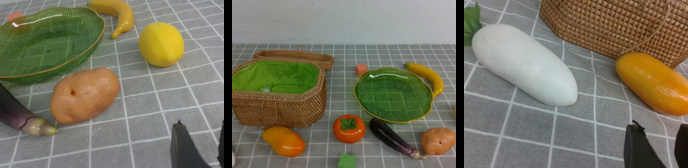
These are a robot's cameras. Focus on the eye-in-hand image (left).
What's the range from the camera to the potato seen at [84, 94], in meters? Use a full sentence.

From the viewpoint of this photo, the potato seen at [84, 94] is 0.249 m away.

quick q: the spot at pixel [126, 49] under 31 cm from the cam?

no

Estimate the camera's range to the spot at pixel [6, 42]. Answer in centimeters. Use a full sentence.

The depth of the spot at pixel [6, 42] is 46.4 cm.

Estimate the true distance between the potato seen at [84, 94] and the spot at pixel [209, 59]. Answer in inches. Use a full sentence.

From the potato seen at [84, 94] to the spot at pixel [209, 59] it is 8.4 in.

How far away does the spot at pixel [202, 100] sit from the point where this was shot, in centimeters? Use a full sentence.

The spot at pixel [202, 100] appears at a camera distance of 27.6 cm.

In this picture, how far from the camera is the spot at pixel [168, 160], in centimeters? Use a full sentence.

The spot at pixel [168, 160] has a depth from the camera of 22.4 cm.

